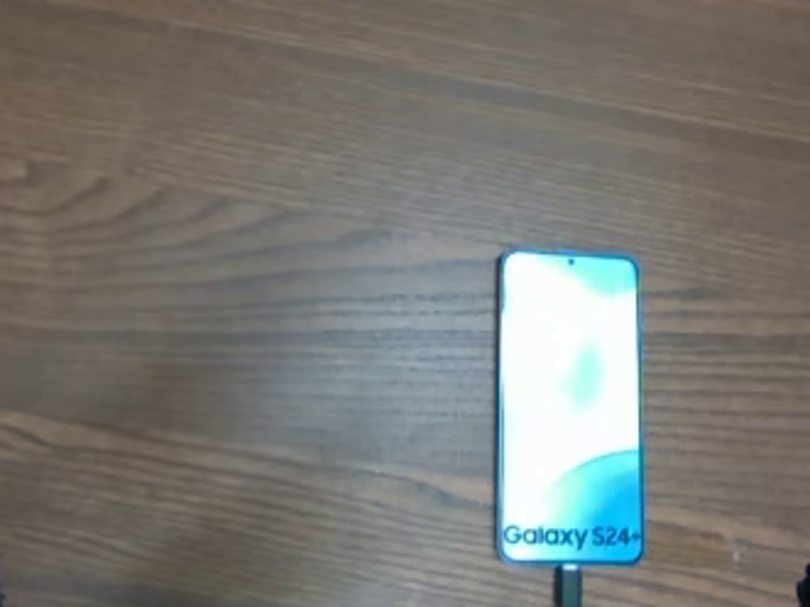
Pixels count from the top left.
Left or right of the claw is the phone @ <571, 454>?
right

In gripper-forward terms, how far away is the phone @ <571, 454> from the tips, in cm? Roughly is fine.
25 centimeters

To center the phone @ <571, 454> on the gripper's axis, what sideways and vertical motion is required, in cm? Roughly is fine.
right 10 centimeters / down 18 centimeters

